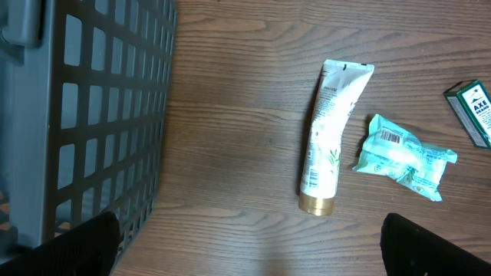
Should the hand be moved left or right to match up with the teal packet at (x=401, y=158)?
Right, that's it.
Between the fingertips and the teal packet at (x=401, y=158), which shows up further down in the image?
The fingertips are further down in the image.
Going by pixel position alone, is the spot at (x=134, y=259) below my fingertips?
Yes.
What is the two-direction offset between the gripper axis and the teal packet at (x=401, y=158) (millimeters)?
Go 202 mm to the right and 92 mm down.
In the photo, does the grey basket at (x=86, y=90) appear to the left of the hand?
yes
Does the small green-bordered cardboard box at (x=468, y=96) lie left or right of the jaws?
That's right.
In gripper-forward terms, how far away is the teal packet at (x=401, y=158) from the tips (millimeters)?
About 208 mm along the axis.
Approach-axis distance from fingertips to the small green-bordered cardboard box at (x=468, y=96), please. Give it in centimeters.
24.1 cm from the fingertips.
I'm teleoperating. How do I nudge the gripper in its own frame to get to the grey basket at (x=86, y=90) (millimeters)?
In the tool frame, the offset from the fingertips to the grey basket at (x=86, y=90) is 98 mm to the left, 32 mm up and 79 mm forward.
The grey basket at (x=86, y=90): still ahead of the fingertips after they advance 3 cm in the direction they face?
yes
